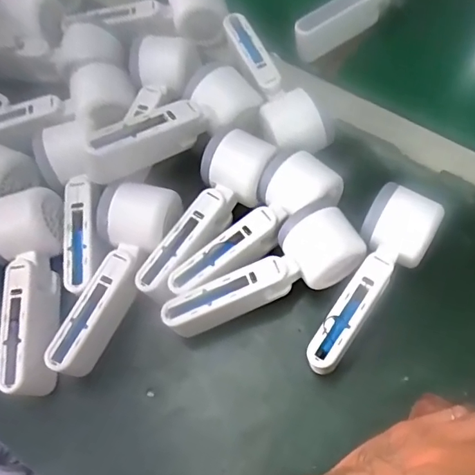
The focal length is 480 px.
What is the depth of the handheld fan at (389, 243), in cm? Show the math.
Endpoints: (415, 191), (322, 375)
Actual size ≈ 16.3 cm
Apparent size = √((415 − 322)² + (375 − 191)²) = 206 px
Depth = focal length × actual size / apparent size = 480 × 16.3 / 206 = 38.0 cm
